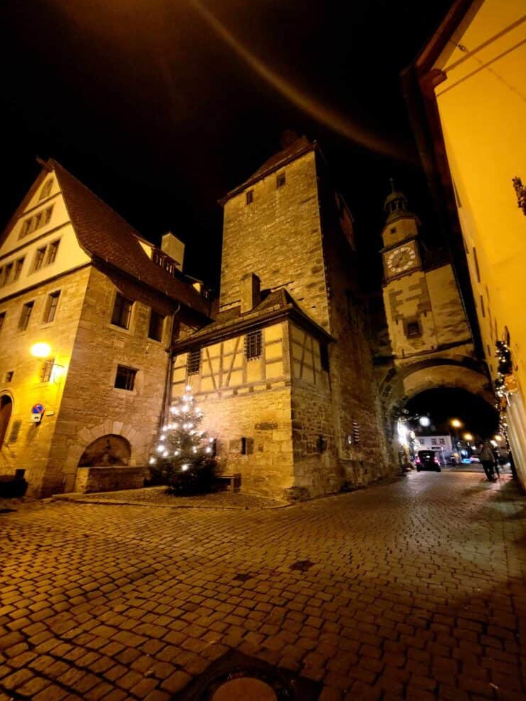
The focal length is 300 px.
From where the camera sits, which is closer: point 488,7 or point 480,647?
point 480,647

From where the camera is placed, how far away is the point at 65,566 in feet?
12.0

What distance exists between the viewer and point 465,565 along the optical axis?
11.5 ft

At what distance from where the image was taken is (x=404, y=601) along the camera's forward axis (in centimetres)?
272

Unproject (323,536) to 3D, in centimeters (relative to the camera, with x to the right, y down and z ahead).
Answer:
(97, 295, 480)

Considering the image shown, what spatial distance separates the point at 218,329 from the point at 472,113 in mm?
8936

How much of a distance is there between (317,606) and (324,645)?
549mm

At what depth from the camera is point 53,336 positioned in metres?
10.8

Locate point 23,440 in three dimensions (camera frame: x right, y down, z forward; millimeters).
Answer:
(-7642, 2848, 9711)

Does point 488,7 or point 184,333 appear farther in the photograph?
point 184,333

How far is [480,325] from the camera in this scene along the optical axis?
1213 cm

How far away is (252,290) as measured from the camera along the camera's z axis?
1238cm

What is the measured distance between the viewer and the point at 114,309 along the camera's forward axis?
38.7ft

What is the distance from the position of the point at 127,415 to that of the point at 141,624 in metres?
9.70

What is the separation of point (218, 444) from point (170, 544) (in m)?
5.79

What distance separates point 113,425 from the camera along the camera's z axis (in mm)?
10677

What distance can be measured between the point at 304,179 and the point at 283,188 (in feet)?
4.09

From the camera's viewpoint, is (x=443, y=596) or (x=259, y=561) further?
(x=259, y=561)

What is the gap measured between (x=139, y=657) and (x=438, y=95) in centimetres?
886

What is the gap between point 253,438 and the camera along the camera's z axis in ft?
31.4

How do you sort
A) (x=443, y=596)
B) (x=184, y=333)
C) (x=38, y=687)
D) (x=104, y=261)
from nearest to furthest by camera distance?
(x=38, y=687) < (x=443, y=596) < (x=104, y=261) < (x=184, y=333)

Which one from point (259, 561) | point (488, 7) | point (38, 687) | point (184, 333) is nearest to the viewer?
point (38, 687)

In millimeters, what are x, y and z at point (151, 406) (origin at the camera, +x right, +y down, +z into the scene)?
(-4511, 2259, 12234)
